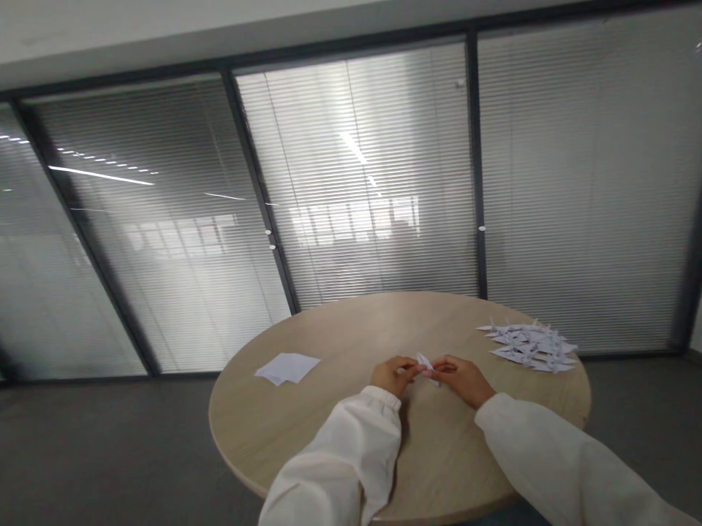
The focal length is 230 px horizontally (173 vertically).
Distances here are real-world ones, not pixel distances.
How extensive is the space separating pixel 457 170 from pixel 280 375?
4.209 ft

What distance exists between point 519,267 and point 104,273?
2637 millimetres

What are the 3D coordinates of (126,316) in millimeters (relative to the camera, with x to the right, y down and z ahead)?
(-1479, 480, 1785)

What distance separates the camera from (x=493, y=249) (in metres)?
1.144

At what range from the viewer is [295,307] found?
1.485 meters

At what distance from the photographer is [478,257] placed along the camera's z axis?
1.180 metres

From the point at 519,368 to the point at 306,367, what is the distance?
1.524 ft

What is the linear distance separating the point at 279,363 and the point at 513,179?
139.6 cm

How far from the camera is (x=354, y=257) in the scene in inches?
70.49

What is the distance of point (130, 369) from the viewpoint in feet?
6.322

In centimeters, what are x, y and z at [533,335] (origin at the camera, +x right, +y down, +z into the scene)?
(45.1, 24.1, 52.1)

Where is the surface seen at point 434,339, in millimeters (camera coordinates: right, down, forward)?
(222, 270, 591)

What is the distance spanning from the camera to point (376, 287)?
1803 mm

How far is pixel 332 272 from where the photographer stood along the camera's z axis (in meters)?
1.760

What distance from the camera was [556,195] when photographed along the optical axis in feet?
3.417

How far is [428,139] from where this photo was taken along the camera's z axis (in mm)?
1080
